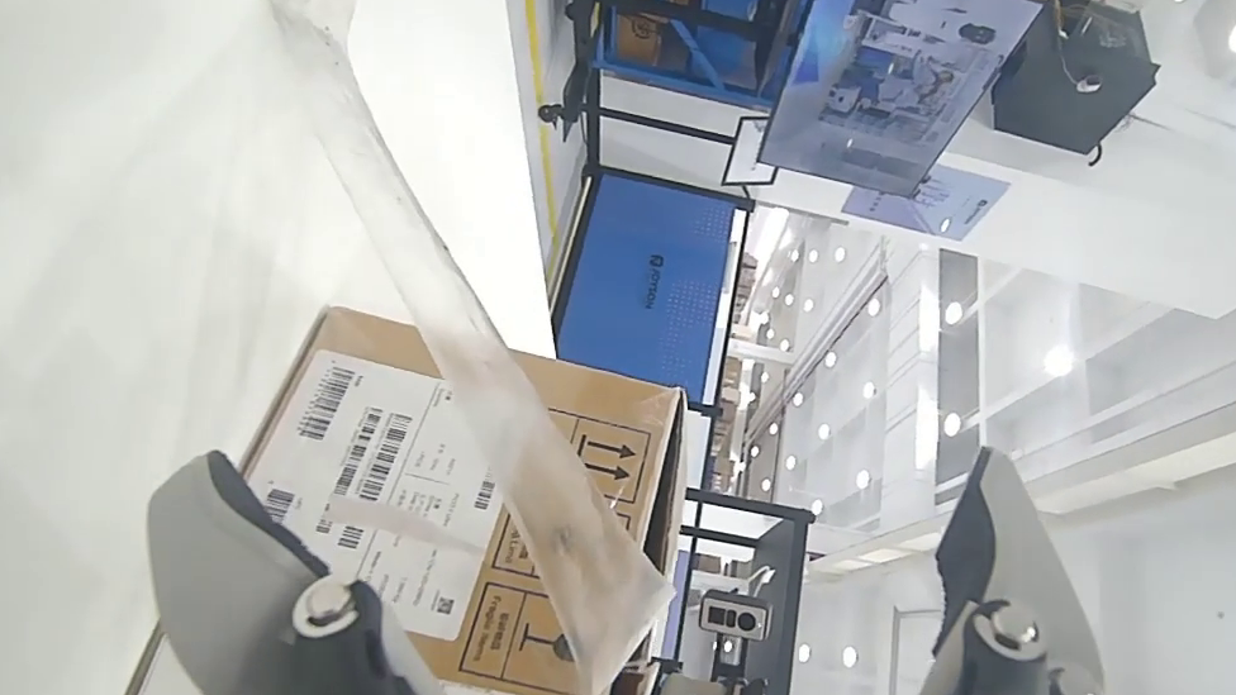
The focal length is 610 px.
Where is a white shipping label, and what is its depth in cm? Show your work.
Pixel: (371, 448)
Endpoints: (277, 425), (489, 541)
Span in the image = sqrt((489 - 277)^2 + (541 - 425)^2) = 242 px
True span: about 9.9 cm
Depth = focal length * true span / span in the image = 610 * 9.9 / 242 = 25.0 cm
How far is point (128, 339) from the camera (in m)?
0.167
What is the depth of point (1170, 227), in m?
3.450
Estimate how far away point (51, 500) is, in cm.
15.2
